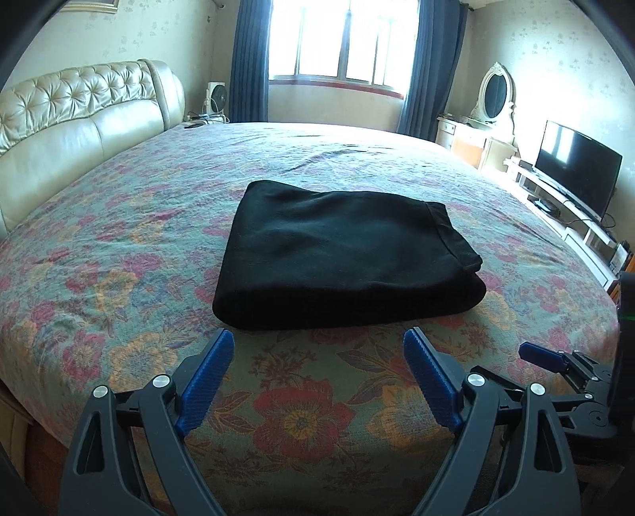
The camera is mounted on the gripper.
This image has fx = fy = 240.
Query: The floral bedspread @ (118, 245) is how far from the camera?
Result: 28.4cm
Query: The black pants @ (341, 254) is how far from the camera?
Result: 24.5cm
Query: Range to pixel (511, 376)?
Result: 17.7cm
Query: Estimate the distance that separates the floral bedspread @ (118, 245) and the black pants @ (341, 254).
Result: 34.0cm
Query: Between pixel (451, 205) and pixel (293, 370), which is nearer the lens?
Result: pixel (293, 370)
